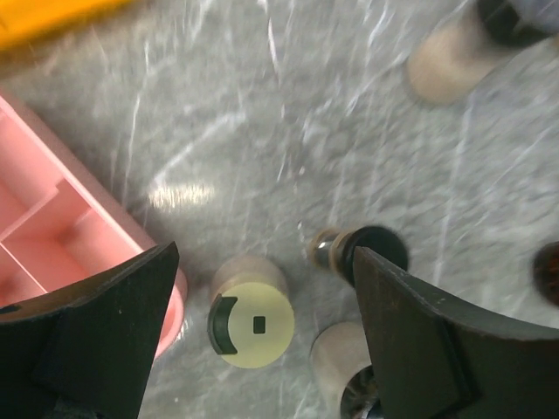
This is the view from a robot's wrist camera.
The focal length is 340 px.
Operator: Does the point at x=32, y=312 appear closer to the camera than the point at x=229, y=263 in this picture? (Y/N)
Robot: Y
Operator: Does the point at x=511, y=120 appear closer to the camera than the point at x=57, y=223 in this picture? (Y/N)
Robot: N
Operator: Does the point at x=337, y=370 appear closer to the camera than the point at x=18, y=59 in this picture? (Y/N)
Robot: Y
